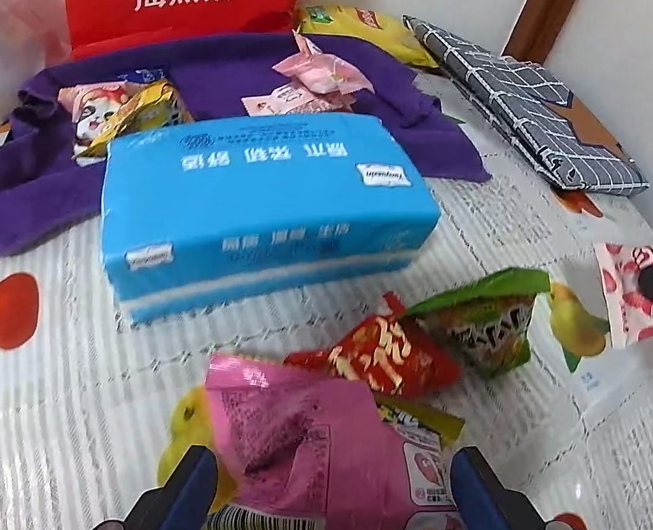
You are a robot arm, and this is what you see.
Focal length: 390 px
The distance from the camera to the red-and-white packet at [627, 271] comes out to 0.184m.
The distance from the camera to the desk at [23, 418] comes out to 0.135m.
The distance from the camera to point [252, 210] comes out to 0.159m.
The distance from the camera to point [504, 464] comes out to 0.161m.
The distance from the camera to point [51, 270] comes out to 0.188m.
